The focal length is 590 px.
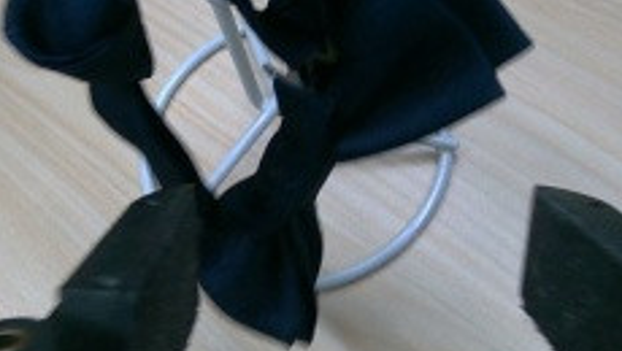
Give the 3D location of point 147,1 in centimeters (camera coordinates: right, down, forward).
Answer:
(-8.5, -9.0, 30.7)

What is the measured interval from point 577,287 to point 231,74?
219mm

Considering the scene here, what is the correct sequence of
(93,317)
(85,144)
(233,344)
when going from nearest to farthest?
1. (93,317)
2. (233,344)
3. (85,144)

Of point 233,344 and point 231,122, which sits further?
point 231,122

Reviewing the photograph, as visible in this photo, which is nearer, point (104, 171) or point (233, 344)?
point (233, 344)

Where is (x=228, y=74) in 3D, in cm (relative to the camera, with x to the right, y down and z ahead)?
(-3.9, -4.8, 27.9)

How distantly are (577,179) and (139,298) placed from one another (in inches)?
8.30

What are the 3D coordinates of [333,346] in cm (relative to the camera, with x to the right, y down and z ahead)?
(0.9, 6.5, 22.0)

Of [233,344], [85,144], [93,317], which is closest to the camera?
[93,317]

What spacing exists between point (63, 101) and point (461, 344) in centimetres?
21.4

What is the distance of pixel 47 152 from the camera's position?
0.902ft

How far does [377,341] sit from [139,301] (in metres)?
0.165

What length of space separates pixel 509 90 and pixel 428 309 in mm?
103

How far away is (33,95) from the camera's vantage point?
29.0 cm

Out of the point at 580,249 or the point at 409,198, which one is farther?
the point at 409,198

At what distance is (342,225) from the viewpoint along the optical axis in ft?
0.787

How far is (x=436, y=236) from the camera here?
23.3 cm

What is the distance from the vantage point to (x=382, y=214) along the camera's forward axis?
0.785 ft

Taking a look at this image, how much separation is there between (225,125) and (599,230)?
0.205m

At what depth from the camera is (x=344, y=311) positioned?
225 mm

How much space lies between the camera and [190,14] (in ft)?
0.979

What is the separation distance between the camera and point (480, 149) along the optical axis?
246 mm

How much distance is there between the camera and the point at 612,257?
0.244 ft
